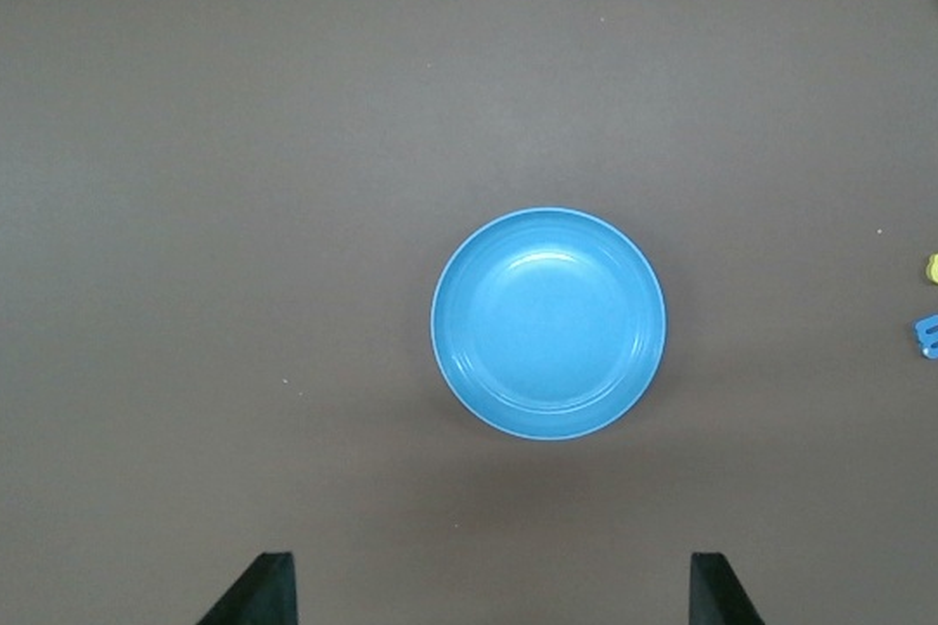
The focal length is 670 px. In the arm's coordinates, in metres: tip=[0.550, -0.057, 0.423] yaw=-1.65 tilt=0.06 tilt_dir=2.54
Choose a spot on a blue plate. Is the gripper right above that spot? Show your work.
Blue plate: pixel (549, 310)
Going straight down, the gripper lands at: (540, 317)
Offset right in the picture ≈ 0.008 m
Offset up in the picture ≈ 0.006 m
Picture right, in the arm's axes = (cos(yaw), sin(yaw)) = (cos(-1.65), sin(-1.65)) = (-0.079, -0.997)
Picture up, in the arm's axes = (-sin(yaw), cos(yaw)) = (0.997, -0.079)
Move = offset right × picture right + offset up × picture up = 0.008 × (-0.079, -0.997) + 0.006 × (0.997, -0.079) = (0.005, -0.008) m
Goal = tip + move = (0.550, -0.057) + (0.005, -0.008) = (0.555, -0.065) m
Distance to move = √(0.005² + (-0.008)²) = 0.009 m
Lined up (within 0.02 m)? 0.009 < 0.02, so yes
